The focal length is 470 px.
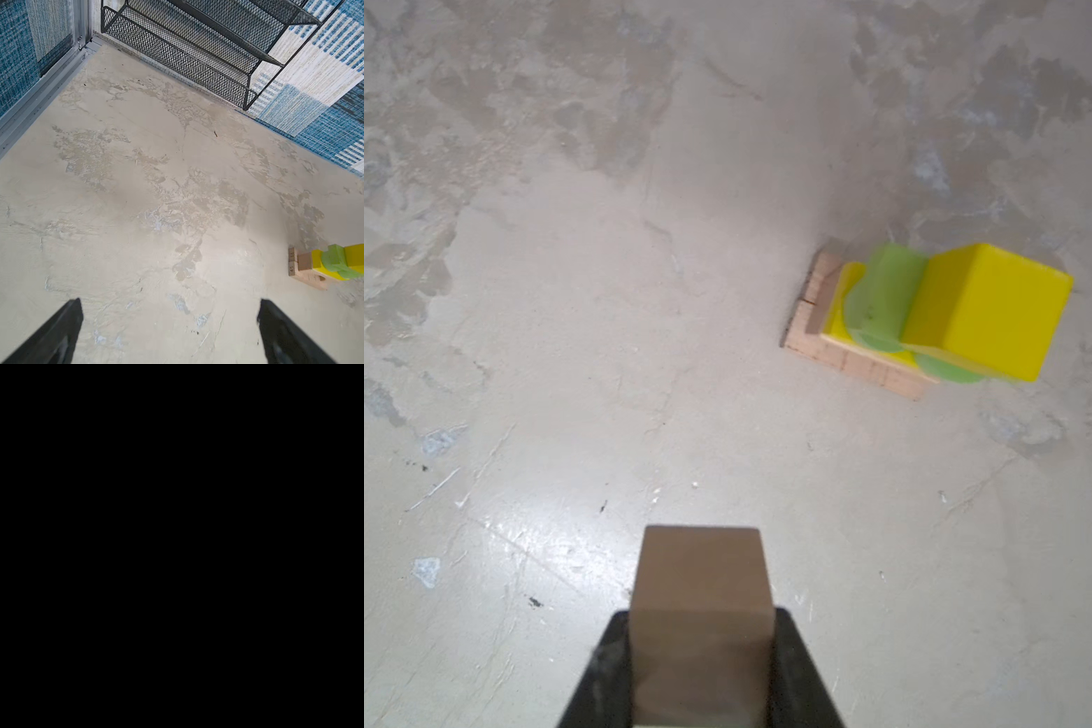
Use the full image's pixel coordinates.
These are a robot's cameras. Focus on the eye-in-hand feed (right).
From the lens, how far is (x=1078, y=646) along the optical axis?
280 millimetres

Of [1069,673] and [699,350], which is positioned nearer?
[699,350]

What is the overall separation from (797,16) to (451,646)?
37.3 centimetres

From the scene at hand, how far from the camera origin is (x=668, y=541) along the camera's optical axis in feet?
0.325

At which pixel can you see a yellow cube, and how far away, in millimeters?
[985, 311], 139 millimeters

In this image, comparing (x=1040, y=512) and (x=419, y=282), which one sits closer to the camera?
(x=419, y=282)

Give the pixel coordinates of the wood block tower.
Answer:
(935, 317)

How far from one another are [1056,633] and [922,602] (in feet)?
0.261

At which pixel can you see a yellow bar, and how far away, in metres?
(837, 311), 0.199 metres

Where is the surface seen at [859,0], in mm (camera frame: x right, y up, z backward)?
(65, 171, -248)

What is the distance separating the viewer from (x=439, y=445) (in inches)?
9.86

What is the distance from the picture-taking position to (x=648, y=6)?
0.241 metres

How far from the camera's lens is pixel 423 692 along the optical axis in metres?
0.260

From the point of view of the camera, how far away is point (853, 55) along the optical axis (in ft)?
0.818

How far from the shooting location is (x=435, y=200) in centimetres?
24.2

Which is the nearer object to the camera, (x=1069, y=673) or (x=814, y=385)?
(x=814, y=385)

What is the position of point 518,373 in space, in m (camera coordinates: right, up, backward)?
(-0.115, -0.005, -0.250)

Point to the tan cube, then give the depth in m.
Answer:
[699,588], 0.086 m

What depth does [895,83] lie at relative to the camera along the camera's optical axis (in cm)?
25.2

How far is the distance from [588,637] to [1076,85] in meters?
0.380

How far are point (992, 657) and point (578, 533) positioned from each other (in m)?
0.246
